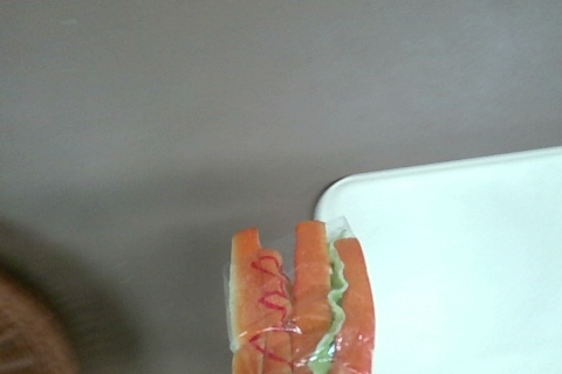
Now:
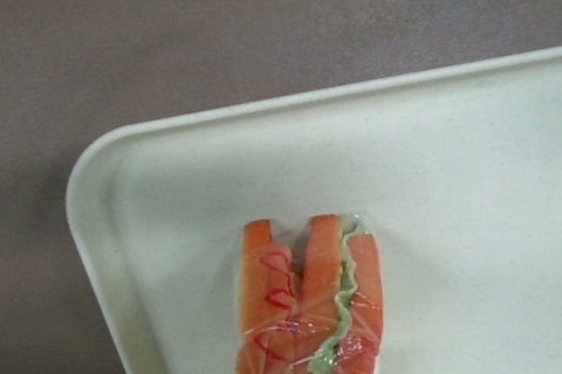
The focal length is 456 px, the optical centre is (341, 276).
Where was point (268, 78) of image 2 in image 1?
[411, 155]
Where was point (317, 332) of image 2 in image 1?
moved
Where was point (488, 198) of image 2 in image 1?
[508, 214]
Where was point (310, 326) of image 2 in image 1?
moved
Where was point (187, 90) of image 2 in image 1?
[373, 159]
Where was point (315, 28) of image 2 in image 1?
[434, 135]
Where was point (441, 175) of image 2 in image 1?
[486, 202]
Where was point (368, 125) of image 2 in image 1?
[454, 178]
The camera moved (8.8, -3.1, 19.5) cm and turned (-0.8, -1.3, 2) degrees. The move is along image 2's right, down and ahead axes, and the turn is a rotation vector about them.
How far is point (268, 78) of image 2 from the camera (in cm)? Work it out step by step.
Match in image 1: (411, 155)
Lens distortion: small
Without the rotation = (411, 155) rotated by (0.8, 1.3, -2) degrees = (418, 145)
Parallax in x = 418 - 268 = 150 px
Pixels from centre = 418 - 341 = 77 px
Depth = (focal length × move right - pixels from centre × move ahead) / parallax = (456 × 8.8 - 77 × 19.5) / 150 = (4012.8 - 1501.5) / 150 = 2511.3 / 150 = 16.7 cm
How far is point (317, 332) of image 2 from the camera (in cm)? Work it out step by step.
Match in image 1: it moved, so can't triangulate
Depth by eye ≈ 13.3 cm
